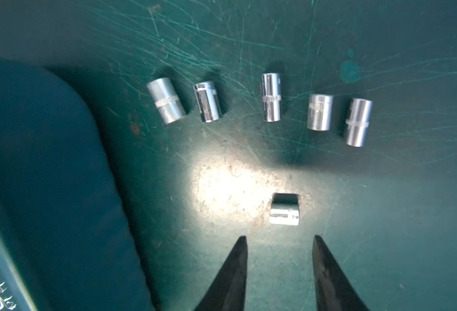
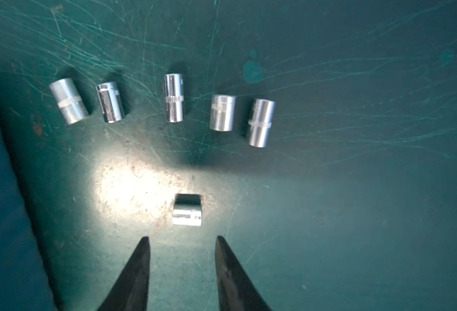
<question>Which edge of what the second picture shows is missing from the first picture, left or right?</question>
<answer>right</answer>
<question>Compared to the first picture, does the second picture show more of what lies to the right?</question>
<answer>yes</answer>
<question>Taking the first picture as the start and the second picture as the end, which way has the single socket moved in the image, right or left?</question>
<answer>left</answer>
